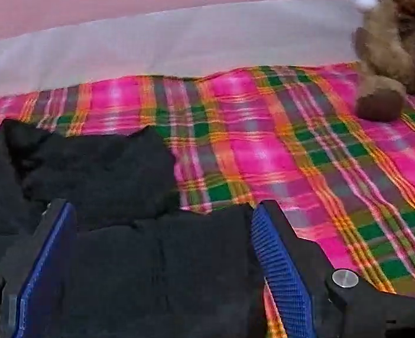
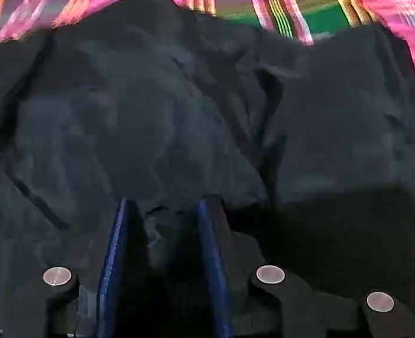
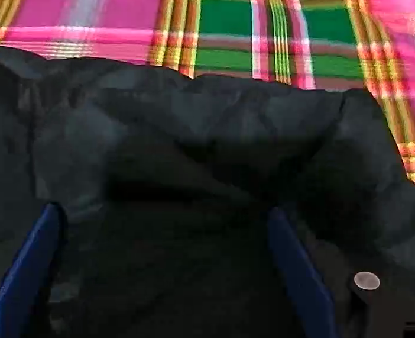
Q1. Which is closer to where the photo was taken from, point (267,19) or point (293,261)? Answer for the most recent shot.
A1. Going with point (293,261).

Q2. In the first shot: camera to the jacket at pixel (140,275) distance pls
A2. Maybe 0.377 m.

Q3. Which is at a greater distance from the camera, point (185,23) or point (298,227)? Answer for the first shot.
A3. That's point (185,23).

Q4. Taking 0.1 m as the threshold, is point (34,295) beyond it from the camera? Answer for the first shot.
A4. No.

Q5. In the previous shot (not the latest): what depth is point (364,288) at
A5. Looks like 0.103 m.

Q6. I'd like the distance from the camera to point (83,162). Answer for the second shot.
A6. Around 0.122 m.

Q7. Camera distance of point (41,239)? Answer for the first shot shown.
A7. Maybe 0.090 m.

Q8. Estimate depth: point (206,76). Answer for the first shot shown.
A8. Looks like 0.843 m.

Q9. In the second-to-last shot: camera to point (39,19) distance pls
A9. Close to 0.344 m.

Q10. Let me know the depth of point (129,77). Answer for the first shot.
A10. Around 0.832 m.

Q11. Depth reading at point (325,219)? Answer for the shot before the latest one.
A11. Roughly 0.113 m from the viewpoint.

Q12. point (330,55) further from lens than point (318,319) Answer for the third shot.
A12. Yes.

